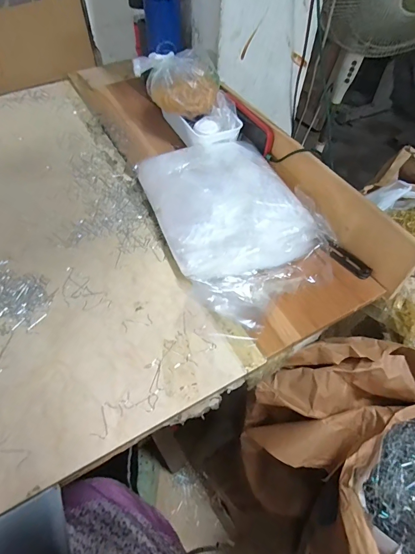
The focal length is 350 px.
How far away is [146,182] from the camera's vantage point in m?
0.542

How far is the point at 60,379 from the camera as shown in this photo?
0.395 metres

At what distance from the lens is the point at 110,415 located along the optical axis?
373mm

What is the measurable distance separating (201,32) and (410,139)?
2016 millimetres

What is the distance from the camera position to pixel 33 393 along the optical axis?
38.6cm

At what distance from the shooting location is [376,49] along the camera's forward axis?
37.20 inches

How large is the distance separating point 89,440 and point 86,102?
25.77 inches

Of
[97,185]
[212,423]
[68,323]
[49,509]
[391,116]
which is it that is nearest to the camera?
[49,509]

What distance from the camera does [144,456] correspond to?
0.915 meters

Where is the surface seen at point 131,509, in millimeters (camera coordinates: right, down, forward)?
(-117, 360, 548)

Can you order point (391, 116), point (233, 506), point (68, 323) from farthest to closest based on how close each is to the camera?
point (391, 116) > point (233, 506) > point (68, 323)

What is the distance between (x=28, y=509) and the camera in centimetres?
33.7

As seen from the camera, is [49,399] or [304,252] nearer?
[49,399]

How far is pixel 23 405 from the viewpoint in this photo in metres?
0.378

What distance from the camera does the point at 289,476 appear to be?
0.653 m

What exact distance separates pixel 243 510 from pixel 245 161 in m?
0.764

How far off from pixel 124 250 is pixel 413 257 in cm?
37.1

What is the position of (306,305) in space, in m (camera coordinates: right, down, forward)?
(0.127, 0.036, 0.453)

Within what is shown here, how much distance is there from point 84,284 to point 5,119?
1.547 feet

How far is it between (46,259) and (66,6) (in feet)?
1.882

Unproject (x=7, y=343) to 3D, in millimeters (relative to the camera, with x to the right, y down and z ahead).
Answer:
(-237, 79, 421)

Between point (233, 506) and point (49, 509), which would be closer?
point (49, 509)

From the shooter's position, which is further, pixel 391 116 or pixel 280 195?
pixel 391 116
